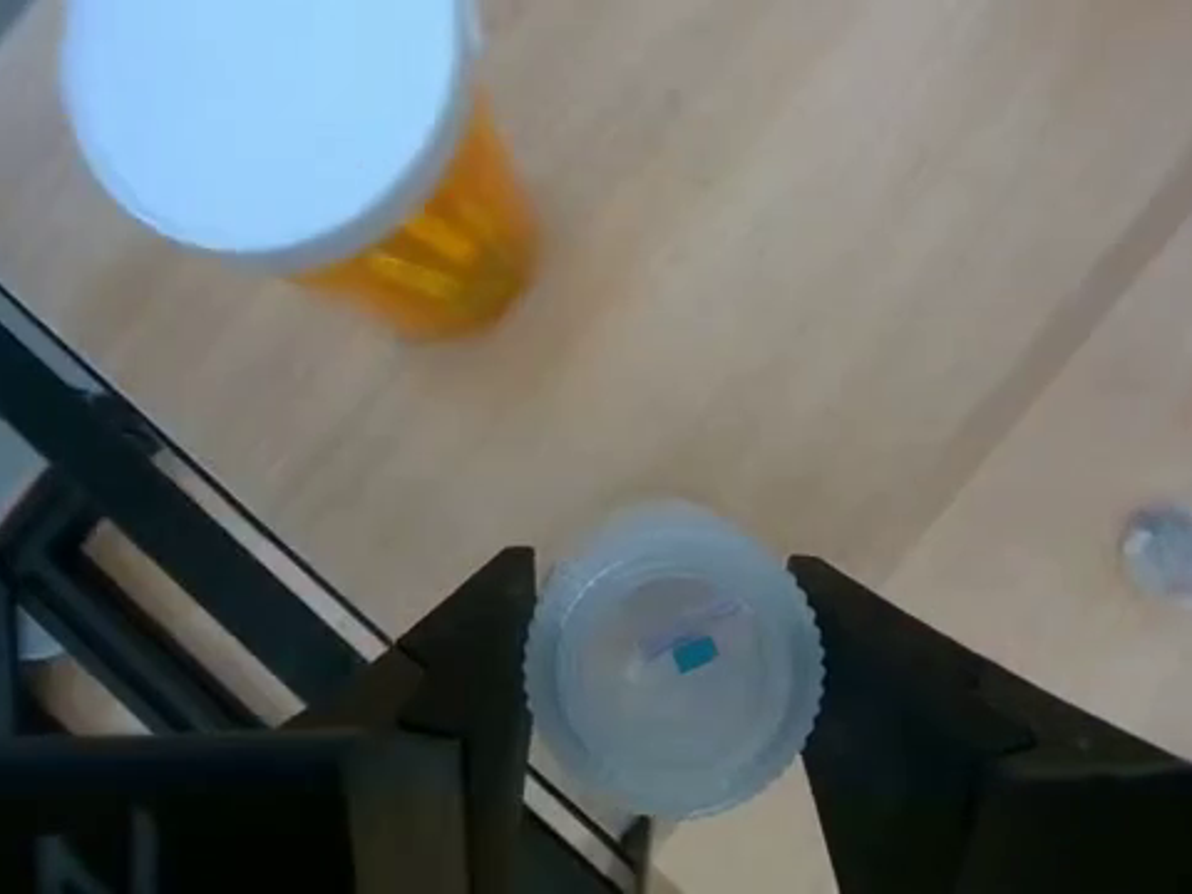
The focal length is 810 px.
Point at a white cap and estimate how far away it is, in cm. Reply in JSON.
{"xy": [264, 110], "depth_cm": 8.3}
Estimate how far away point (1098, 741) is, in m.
0.06
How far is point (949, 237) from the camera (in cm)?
13.8
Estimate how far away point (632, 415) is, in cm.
13.8
